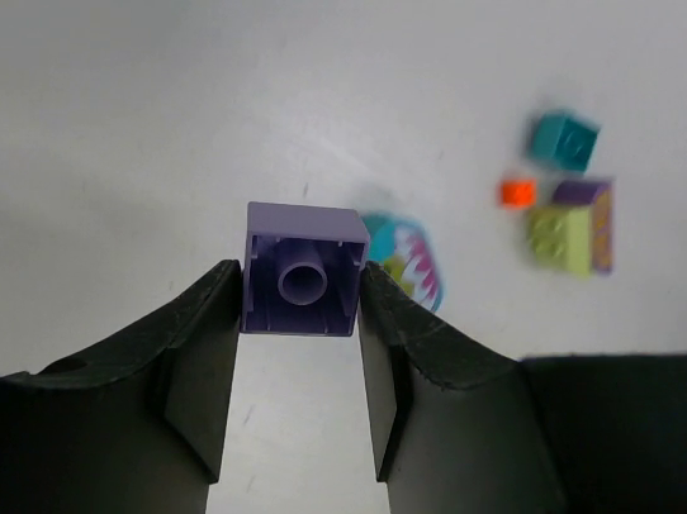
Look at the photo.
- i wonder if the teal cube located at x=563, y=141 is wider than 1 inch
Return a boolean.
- True
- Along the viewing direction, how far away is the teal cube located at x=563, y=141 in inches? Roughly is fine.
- 12 inches.
